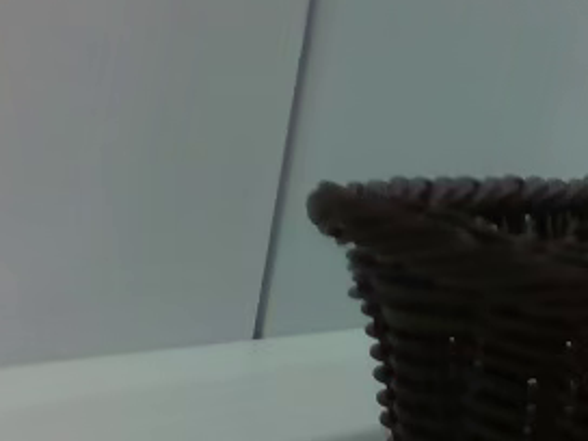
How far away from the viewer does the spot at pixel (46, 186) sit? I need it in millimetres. 446 mm
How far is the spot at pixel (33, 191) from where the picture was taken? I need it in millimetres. 444 mm
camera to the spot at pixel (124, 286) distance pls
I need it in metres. 0.480 m
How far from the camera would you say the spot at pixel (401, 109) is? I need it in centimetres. 52.4 cm
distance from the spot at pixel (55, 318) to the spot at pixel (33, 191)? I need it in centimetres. 5.0 cm
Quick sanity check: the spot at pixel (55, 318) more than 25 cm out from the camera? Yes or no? yes
